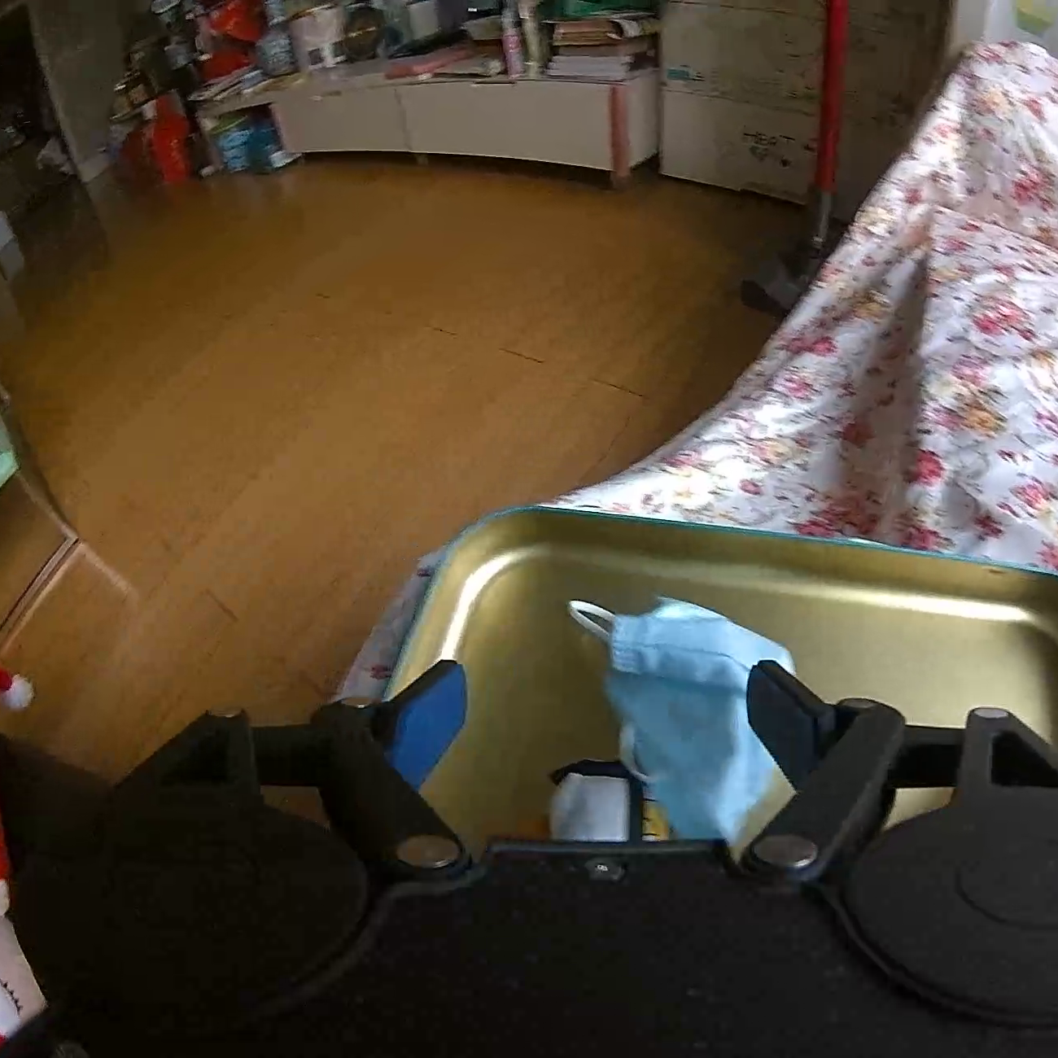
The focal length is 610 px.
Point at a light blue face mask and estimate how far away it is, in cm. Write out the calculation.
Position in the image: (682, 662)
Endpoints: (651, 793), (687, 603)
Apparent size = √((687 − 651)² + (793 − 603)²) = 193 px
True size ≈ 6.4 cm
Depth = focal length × true size / apparent size = 610 × 6.4 / 193 = 20.2 cm
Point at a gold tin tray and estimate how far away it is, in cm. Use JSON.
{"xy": [935, 637], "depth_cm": 23.2}
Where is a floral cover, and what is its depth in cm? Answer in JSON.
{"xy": [976, 383], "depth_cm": 33.5}
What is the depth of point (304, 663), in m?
0.656
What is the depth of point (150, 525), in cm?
79.0
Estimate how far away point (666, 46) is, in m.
1.057
